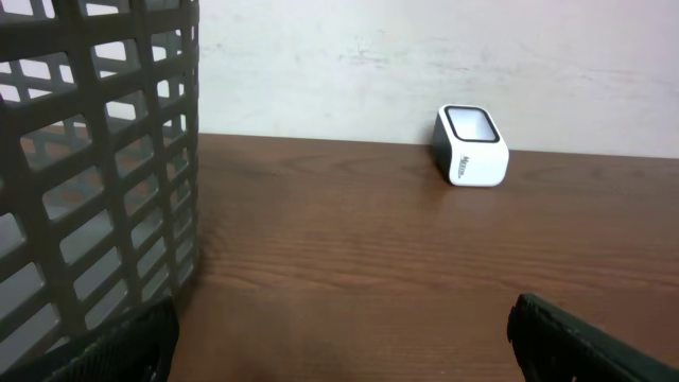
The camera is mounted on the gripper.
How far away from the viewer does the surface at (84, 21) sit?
Depth: 12.1 cm.
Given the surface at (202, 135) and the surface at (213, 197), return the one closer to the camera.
The surface at (213, 197) sits closer.
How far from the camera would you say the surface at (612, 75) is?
Approximately 58.3 cm.
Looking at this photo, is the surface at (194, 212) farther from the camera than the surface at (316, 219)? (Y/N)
N
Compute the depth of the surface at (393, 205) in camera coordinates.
45.1 cm.
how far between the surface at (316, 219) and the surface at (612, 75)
Around 57.1 cm, point to point.
